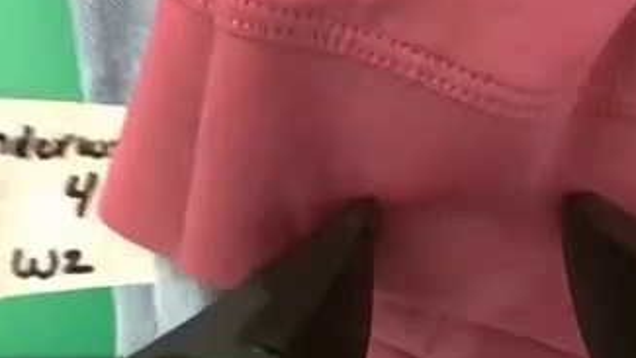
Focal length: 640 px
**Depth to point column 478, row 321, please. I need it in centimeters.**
11.1 cm

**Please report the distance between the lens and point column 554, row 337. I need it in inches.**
4.3 in

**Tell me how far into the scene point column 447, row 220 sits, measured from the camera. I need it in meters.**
0.105 m

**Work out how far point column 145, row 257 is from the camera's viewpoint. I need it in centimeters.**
13.8 cm

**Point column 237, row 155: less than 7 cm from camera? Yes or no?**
No

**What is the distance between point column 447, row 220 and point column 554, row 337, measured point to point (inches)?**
1.2 in

